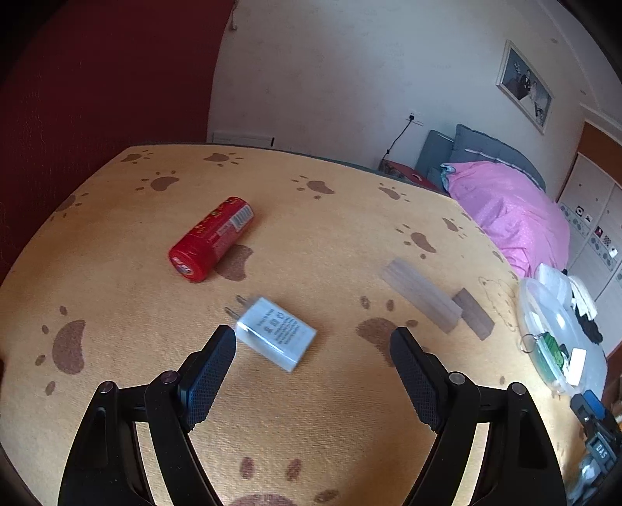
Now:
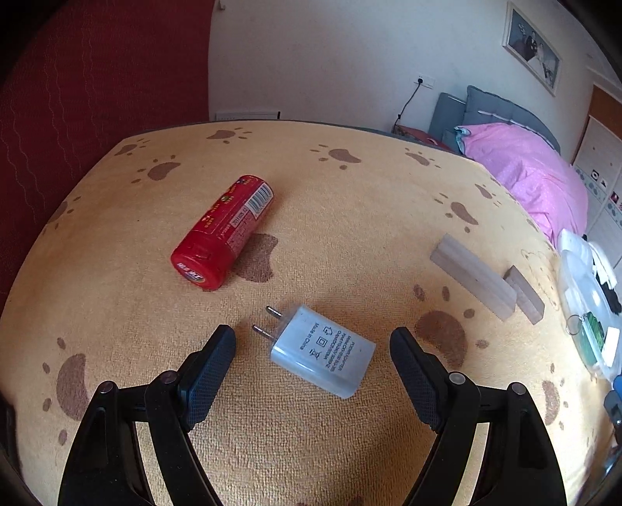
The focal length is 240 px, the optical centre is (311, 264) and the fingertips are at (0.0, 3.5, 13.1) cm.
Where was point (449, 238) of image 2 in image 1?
[402, 261]
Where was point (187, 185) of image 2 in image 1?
[183, 199]
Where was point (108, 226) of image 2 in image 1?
[112, 223]
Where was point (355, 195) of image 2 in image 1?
[322, 221]
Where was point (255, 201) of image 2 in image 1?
[238, 218]
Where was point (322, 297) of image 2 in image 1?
[282, 296]
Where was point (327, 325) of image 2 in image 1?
[280, 311]
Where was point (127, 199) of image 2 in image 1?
[131, 203]
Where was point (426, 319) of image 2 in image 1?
[368, 323]
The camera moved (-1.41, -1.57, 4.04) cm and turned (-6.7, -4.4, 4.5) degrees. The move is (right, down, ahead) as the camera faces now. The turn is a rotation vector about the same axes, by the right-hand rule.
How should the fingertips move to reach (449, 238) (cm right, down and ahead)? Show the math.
In image 1: (402, 261)
Lens distortion: too large to triangulate
Depth by eye ~ 18.3 cm
Right of the camera ~ 12.0 cm
Down from the camera ~ -2.3 cm
From the fingertips = (right, down, depth) - fingertips = (12.0, -2.3, 18.3) - (0.0, 3.5, 13.1) = (12.0, -5.8, 5.2) cm
Between the fingers? no
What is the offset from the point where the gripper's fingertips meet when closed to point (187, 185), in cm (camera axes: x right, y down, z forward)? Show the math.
In image 1: (183, 199)
Lens distortion: too large to triangulate
Depth by eye ~ 20.4 cm
Right of the camera ~ -12.1 cm
Down from the camera ~ -7.7 cm
From the fingertips = (right, down, depth) - fingertips = (-12.1, -7.7, 20.4) - (0.0, 3.5, 13.1) = (-12.1, -11.2, 7.3) cm
Between the fingers? no
